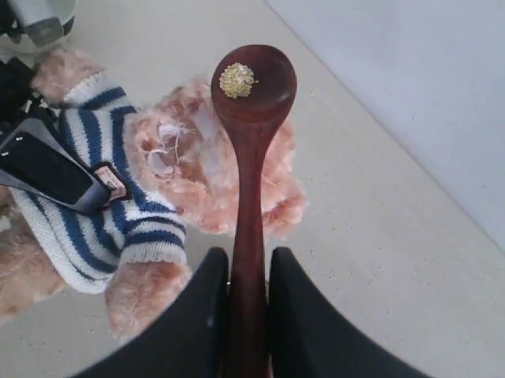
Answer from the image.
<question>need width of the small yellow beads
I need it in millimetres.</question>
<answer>About 13 millimetres.</answer>
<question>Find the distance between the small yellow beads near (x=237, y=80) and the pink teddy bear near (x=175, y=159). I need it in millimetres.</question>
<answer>Close to 101 millimetres.</answer>
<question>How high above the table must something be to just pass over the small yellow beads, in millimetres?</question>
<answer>It reaches 290 millimetres.</answer>
